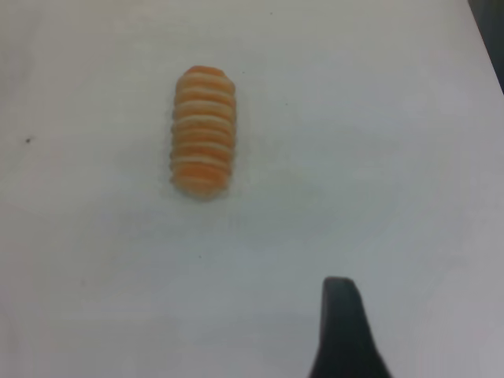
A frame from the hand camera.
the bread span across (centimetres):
6.2
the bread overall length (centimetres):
13.5
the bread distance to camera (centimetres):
45.3
